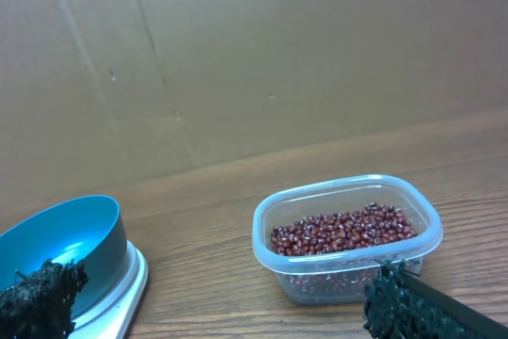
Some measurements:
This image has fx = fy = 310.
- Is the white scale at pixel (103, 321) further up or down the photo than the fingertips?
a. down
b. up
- a. down
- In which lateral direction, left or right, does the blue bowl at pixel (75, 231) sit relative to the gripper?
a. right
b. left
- b. left
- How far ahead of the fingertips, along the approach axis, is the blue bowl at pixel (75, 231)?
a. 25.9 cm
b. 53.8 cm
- a. 25.9 cm
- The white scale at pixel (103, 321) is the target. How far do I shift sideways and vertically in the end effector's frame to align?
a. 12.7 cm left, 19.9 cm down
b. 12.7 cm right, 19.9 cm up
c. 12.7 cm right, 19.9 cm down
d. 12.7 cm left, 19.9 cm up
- a. 12.7 cm left, 19.9 cm down
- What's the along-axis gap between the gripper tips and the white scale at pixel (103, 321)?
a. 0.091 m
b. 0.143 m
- b. 0.143 m
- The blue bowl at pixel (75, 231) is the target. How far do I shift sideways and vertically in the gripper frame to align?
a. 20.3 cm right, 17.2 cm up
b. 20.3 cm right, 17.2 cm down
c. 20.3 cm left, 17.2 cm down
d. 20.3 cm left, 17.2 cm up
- c. 20.3 cm left, 17.2 cm down
